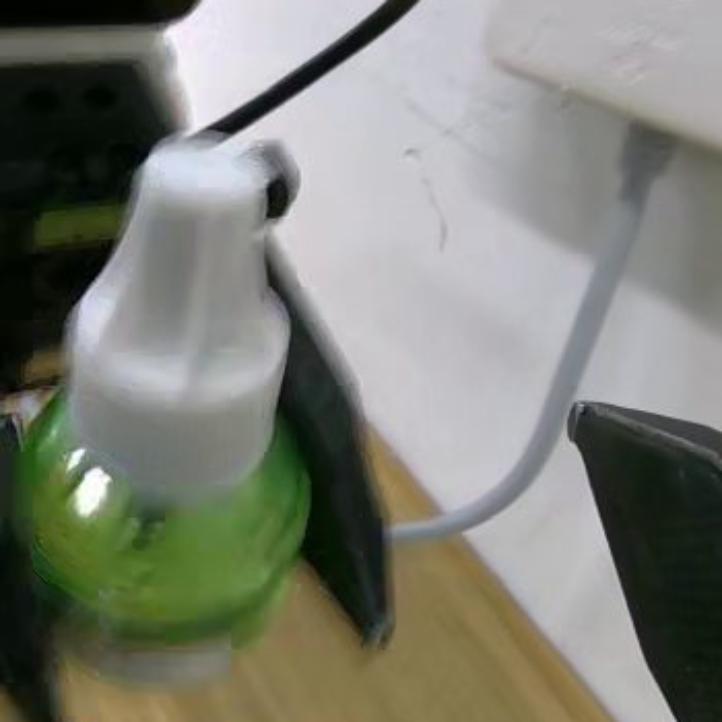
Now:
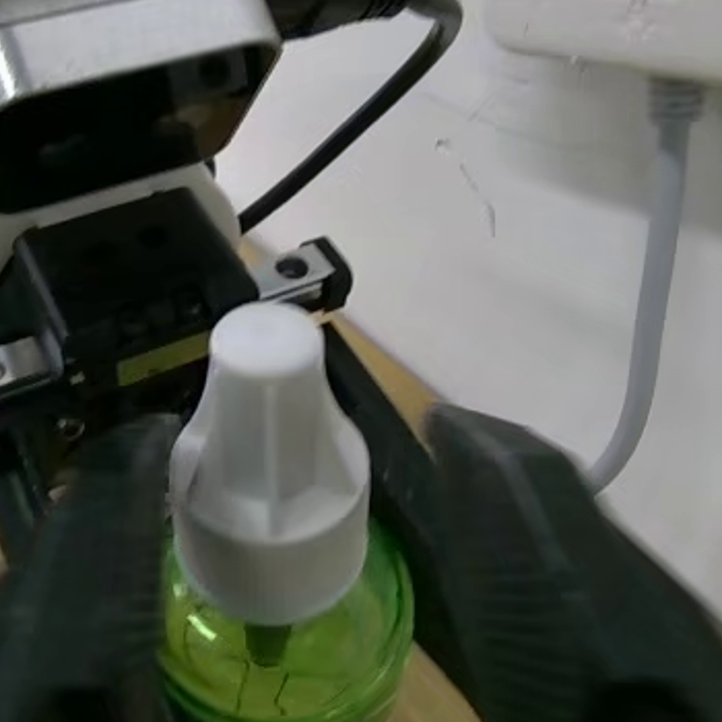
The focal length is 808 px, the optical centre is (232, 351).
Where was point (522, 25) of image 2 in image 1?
[520, 47]
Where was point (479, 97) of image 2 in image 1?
[458, 115]
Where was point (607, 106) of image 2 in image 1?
[580, 146]
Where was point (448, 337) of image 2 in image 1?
[373, 347]
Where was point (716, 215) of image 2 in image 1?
[659, 271]
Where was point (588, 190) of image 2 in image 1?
[543, 226]
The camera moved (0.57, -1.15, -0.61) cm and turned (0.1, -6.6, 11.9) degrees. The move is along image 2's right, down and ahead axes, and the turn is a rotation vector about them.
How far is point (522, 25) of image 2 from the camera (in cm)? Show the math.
Same point in image 1: (520, 47)
Lens distortion: small
With the camera's turn undone = (520, 47) rotated by (-0.1, 6.6, -11.9) degrees = (555, -30)
Disparity in y = -30 - 25 = -55 px
Pixels from centre = -30 - 351 = -381 px
Depth = (focal length · move down - pixels from centre · move ahead) / disparity = (808 · (-1.15) - (-381) · (-0.61)) / (-55) = (-929.2 - 232.41) / (-55) = -1161.61 / (-55) = 21.1 cm
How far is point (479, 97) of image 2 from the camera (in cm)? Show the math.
Same point in image 1: (458, 115)
Lens distortion: small
With the camera's turn undone = (458, 115) rotated by (-0.1, 6.6, -11.9) degrees = (505, 55)
Disparity in y = 55 - 97 = -42 px
Pixels from centre = 55 - 351 = -296 px
Depth = (focal length · move down - pixels from centre · move ahead) / disparity = (808 · (-1.15) - (-296) · (-0.61)) / (-42) = (-929.2 - 180.56) / (-42) = -1109.76 / (-42) = 26.4 cm
